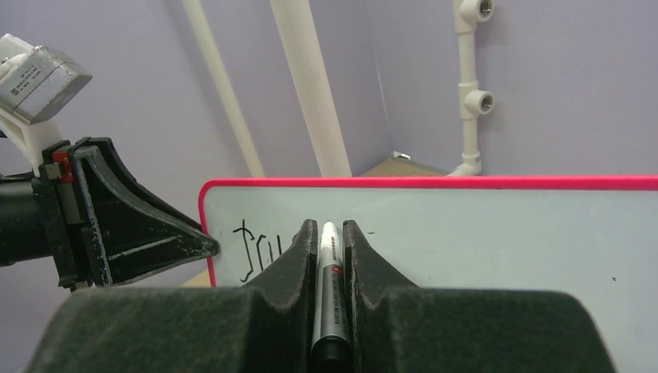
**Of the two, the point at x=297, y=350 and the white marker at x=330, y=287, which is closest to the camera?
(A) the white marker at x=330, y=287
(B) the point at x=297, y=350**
B

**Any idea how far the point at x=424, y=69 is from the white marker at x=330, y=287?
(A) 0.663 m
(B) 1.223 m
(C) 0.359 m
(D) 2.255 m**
A

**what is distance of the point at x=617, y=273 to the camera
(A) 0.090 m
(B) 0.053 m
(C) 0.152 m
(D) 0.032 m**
C

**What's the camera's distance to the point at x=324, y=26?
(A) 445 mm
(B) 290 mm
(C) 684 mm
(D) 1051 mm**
C

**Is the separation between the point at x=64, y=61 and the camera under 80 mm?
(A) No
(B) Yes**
A

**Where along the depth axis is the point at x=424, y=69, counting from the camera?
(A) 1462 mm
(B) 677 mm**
B

